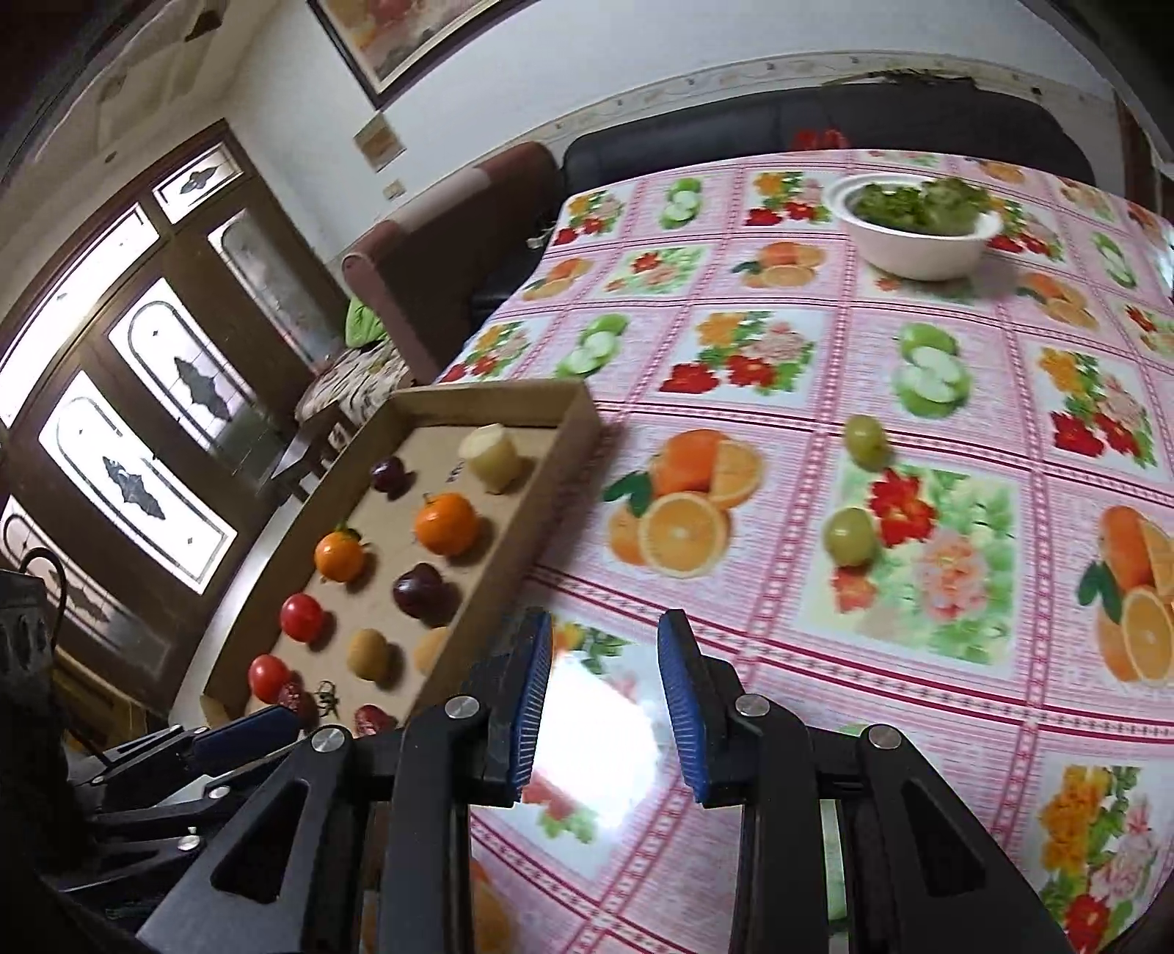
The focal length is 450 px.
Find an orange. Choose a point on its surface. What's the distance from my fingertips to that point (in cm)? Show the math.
Where the fingertips would meet: at (603, 629), depth ≈ 12.9 cm
Orange: at (682, 528), depth ≈ 21.2 cm
Ahead = object depth − fingertip depth = 21.2 − 12.9 = 8.3 cm
Right of the fingertips ≈ 3.8 cm
Down from the fingertips ≈ -2.6 cm
Total distance = √(ahead² + right² + down²) = √(8.3² + 3.8² + (-2.6)²) = 9.5 cm
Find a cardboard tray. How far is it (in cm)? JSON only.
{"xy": [486, 588], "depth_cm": 19.2}
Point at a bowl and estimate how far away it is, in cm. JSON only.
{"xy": [915, 256], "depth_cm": 21.6}
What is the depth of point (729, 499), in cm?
21.0
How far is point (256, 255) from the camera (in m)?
2.010
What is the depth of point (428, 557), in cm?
25.6
